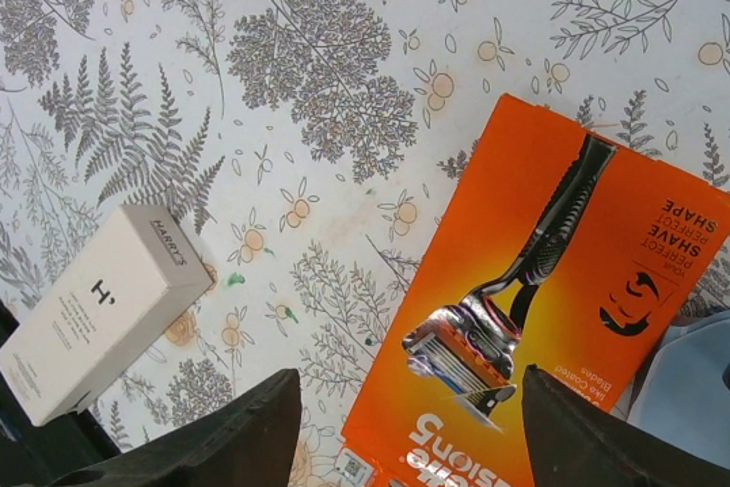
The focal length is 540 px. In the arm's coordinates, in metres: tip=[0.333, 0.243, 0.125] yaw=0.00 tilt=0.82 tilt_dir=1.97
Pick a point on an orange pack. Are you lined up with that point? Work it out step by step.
Orange pack: at (573, 244)
Going straight down, the gripper lands at: (491, 332)
Offset right in the image: about 0.033 m
Offset up in the image: about 0.038 m
Image right, in the arm's axes = (cos(yaw), sin(yaw)) = (cos(0.00), sin(0.00)) = (1.000, 0.000)
Image up, in the arm's axes = (-sin(yaw), cos(yaw)) = (0.000, 1.000)
Move = offset right * image right + offset up * image up = 0.033 * (1.000, 0.000) + 0.038 * (0.000, 1.000) = (0.033, 0.038) m
New position = tip + move = (0.333, 0.243) + (0.033, 0.038) = (0.366, 0.281) m
Length of the move = sqrt(0.033^2 + 0.038^2) = 0.050 m
Lined up (within 0.02 m)? 0.050 >= 0.02, so no
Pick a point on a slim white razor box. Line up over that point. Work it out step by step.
Slim white razor box: at (139, 273)
Going straight down, the gripper lands at: (491, 332)
Offset right in the image: about -0.193 m
Offset up in the image: about 0.022 m
Image right, in the arm's axes = (cos(yaw), sin(yaw)) = (cos(0.00), sin(0.00)) = (1.000, 0.000)
Image up, in the arm's axes = (-sin(yaw), cos(yaw)) = (0.000, 1.000)
Move = offset right * image right + offset up * image up = -0.193 * (1.000, 0.000) + 0.022 * (0.000, 1.000) = (-0.193, 0.022) m
New position = tip + move = (0.333, 0.243) + (-0.193, 0.022) = (0.140, 0.265) m
Length of the move = sqrt((-0.193)^2 + 0.022^2) = 0.194 m
Lined up to begin with (within 0.02 m)? 0.194 >= 0.02, so no
